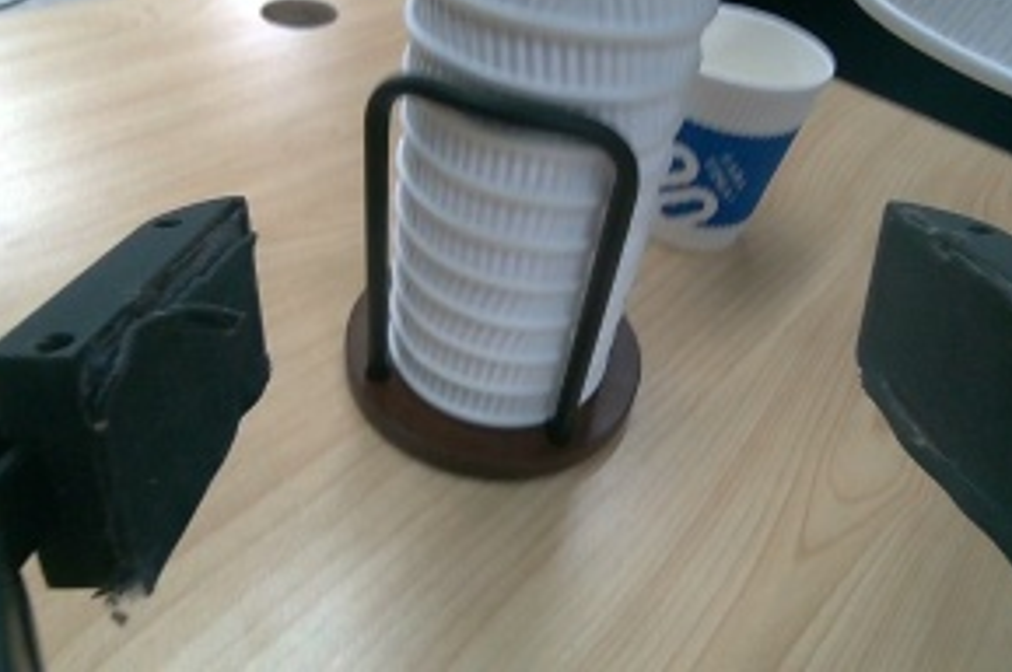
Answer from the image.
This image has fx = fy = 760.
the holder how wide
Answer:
7.1 centimetres
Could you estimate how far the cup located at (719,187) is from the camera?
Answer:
32.7 centimetres
